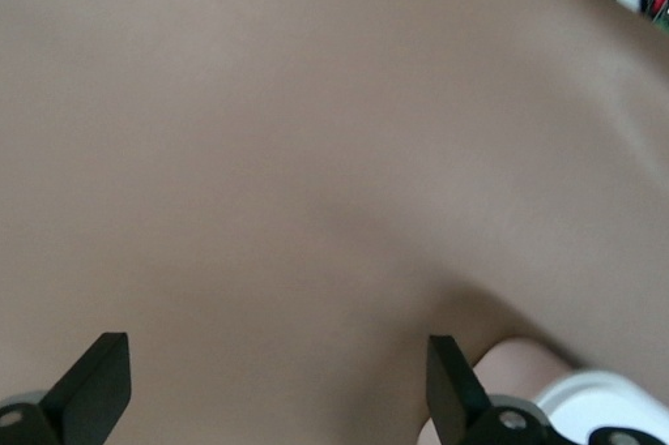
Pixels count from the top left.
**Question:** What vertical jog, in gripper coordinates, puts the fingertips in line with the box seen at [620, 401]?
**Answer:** It's 16 centimetres down.

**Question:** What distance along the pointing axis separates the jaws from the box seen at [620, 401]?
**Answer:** Approx. 26 centimetres.

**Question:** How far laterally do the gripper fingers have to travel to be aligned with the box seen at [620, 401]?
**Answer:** Approximately 28 centimetres right.

